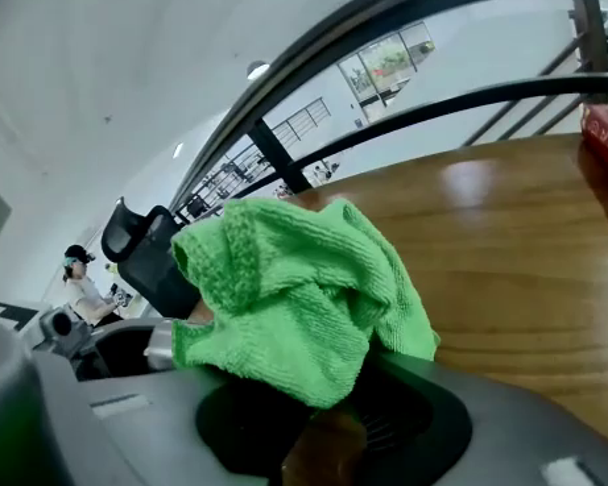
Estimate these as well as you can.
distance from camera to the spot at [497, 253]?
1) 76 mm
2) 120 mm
2
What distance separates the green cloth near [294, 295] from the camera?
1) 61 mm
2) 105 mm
1
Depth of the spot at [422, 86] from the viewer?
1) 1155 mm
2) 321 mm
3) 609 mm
1
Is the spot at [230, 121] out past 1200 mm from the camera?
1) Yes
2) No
2
